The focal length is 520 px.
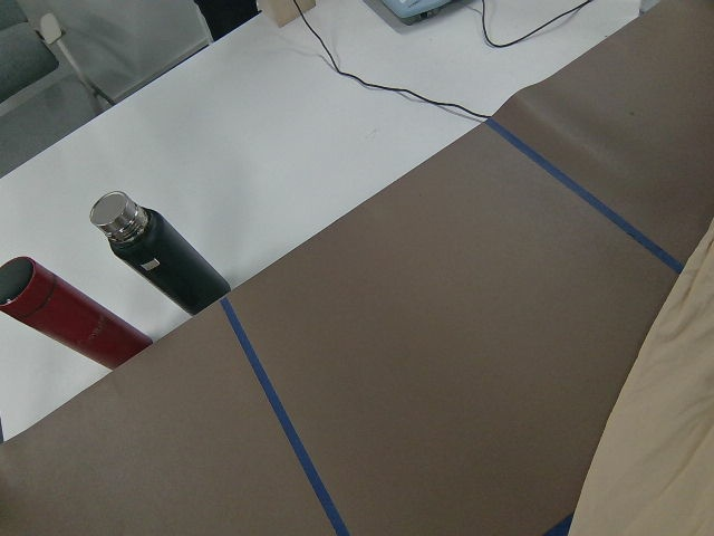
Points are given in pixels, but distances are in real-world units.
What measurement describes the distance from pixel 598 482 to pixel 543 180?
1.062 feet

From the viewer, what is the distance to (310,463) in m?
0.501

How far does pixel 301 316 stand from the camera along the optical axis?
587 mm

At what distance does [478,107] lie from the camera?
0.819 m

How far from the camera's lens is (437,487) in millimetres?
461

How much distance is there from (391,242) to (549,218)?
176mm

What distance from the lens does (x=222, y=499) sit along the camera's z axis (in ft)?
1.660

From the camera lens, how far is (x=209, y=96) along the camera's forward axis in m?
1.023

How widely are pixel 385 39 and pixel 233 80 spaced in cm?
30.8

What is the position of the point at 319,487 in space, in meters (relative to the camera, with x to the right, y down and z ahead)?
(-0.036, 0.203, 0.488)

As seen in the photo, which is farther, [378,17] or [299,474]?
[378,17]

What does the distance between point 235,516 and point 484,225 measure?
39.5cm

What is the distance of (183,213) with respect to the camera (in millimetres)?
873

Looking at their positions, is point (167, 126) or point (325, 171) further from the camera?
point (167, 126)

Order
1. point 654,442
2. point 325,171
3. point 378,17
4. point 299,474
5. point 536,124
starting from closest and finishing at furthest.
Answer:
1. point 654,442
2. point 299,474
3. point 536,124
4. point 325,171
5. point 378,17

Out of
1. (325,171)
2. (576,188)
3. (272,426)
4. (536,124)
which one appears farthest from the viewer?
(325,171)

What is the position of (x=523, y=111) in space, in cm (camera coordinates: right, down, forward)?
(20.8, -20.0, 65.0)

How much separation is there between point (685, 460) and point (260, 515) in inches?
14.65

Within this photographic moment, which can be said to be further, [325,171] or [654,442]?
[325,171]

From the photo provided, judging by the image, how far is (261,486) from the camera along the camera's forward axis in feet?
1.647

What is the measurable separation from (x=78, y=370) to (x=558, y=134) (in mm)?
733

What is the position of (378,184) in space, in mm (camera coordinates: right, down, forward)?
(32, -132, 793)

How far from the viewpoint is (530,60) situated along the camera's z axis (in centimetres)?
84.1
